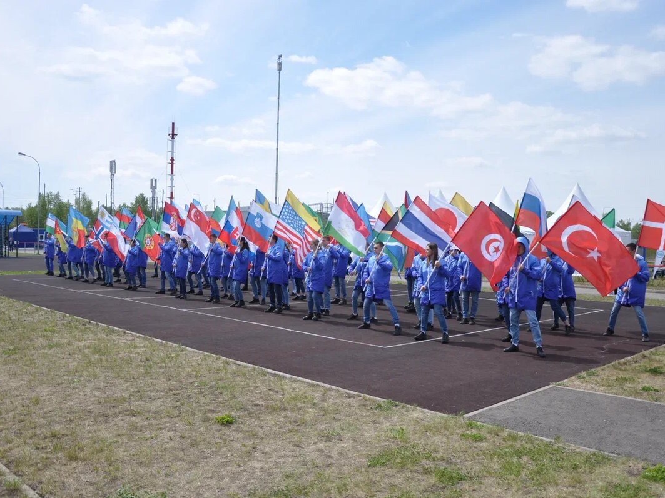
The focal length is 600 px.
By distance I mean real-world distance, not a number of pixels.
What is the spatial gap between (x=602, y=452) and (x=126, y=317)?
1152 cm

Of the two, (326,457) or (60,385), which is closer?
(326,457)

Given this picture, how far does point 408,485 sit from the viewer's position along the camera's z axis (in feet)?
15.5

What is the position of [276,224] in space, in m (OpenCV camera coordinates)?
(-1.51, -0.67, 16.18)

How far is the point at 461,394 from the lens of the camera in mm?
7590

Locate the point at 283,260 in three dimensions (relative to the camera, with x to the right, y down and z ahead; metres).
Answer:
(-1.29, 0.31, 15.74)

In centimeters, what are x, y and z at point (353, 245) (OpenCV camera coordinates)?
(51, -7, 1459)

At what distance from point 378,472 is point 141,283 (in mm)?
19753

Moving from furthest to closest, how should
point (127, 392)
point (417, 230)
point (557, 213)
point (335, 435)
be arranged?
point (557, 213)
point (417, 230)
point (127, 392)
point (335, 435)

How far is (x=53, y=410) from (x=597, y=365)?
312 inches

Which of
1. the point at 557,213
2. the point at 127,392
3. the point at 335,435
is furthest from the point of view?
the point at 557,213

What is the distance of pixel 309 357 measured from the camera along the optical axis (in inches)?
390

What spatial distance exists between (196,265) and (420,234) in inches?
406

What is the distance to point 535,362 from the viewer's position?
9859 millimetres

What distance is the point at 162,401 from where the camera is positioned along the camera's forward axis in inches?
274

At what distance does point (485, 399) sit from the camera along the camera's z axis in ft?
24.2

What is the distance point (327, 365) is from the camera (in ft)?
30.2

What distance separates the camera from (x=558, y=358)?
10251 millimetres

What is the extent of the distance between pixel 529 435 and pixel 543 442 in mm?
225

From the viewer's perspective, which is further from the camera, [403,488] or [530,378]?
[530,378]

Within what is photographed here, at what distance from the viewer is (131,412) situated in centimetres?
653

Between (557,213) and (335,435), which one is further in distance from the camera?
(557,213)

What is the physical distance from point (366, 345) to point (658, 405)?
518 centimetres
